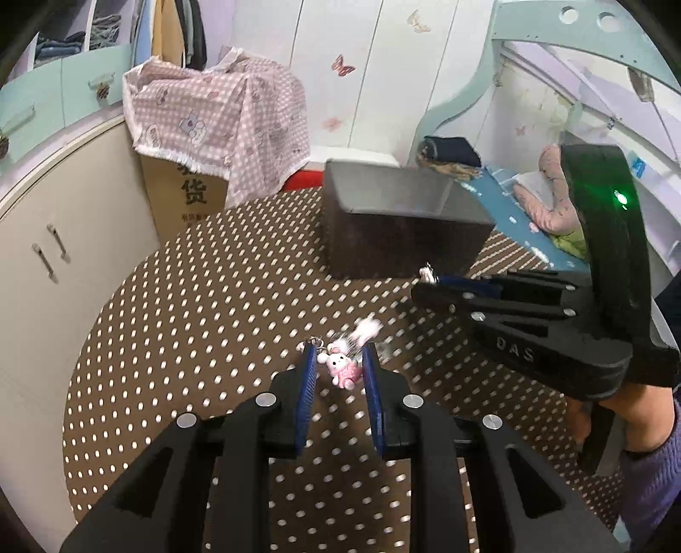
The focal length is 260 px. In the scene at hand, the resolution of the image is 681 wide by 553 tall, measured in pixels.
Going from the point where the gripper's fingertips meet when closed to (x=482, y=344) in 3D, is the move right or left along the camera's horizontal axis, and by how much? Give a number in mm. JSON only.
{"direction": "right", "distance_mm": 66}

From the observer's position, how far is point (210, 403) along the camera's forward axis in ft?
0.437

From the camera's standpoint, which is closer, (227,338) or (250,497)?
(250,497)

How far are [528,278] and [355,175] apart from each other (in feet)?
0.529

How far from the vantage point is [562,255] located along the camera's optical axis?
0.959 m

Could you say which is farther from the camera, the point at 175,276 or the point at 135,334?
the point at 175,276

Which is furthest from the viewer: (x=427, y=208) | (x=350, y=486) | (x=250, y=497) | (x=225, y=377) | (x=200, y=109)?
(x=200, y=109)

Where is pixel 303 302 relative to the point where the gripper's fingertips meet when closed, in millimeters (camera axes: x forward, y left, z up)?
(67, 29, 22)

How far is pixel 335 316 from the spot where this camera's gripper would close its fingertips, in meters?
0.065

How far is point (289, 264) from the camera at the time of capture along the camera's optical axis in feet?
0.731

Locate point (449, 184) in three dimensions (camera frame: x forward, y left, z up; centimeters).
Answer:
(24.3, -11.2, 10.4)

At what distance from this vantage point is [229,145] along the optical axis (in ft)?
2.054

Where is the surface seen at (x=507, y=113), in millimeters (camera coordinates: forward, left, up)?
(1167, -1066, 1100)

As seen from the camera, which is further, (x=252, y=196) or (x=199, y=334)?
(x=252, y=196)

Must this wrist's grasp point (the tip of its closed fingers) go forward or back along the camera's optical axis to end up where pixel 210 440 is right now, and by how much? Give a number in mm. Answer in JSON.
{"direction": "back", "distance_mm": 68}

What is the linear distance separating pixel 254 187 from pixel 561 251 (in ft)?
4.618

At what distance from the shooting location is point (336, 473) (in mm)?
119

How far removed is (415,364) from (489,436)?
0.388 feet

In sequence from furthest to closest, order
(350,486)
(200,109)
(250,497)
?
(200,109) → (350,486) → (250,497)

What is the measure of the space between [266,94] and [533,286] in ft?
2.945

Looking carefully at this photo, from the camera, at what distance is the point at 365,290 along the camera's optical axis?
8.49 inches

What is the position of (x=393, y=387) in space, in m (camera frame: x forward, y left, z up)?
(0.089, -0.019, -0.037)

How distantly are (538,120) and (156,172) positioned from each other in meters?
2.181

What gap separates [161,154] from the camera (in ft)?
2.004

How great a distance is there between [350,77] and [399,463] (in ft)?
5.076

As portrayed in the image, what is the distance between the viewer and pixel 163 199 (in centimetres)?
78.3

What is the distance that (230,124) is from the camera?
0.591 meters
